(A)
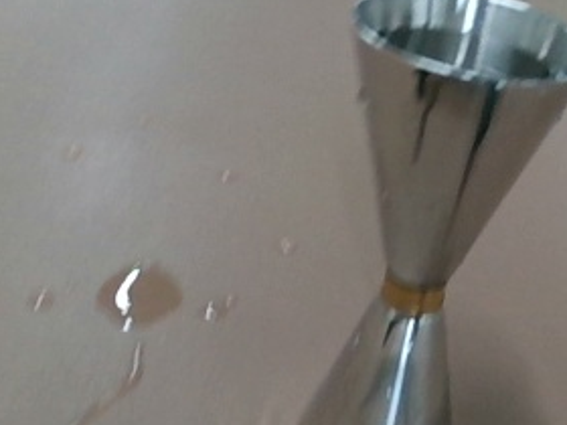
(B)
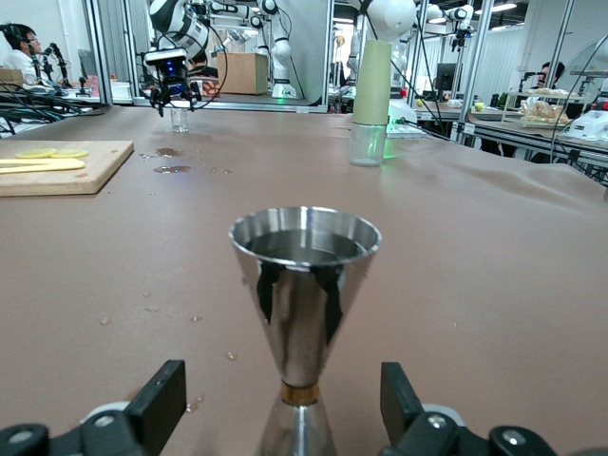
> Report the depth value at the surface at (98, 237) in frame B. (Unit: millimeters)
374 millimeters or so.
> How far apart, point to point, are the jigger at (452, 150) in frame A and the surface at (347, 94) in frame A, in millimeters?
244 millimeters or so.
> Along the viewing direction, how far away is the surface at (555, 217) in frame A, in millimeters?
The surface at (555, 217) in frame A sits about 309 millimeters away.
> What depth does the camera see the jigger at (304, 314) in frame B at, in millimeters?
The depth is 108 millimeters.
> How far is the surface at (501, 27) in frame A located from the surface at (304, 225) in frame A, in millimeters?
Just about 137 millimeters.
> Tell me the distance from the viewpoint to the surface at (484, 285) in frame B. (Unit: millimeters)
It's 325 millimeters away.
